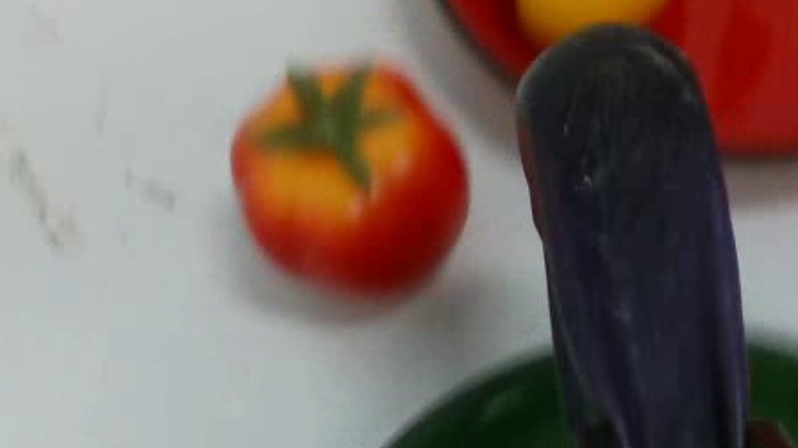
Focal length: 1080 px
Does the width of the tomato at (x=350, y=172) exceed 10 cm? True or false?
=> False.
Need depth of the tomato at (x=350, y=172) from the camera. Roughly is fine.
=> 29 cm.
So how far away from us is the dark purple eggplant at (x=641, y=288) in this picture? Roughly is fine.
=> 18 cm.
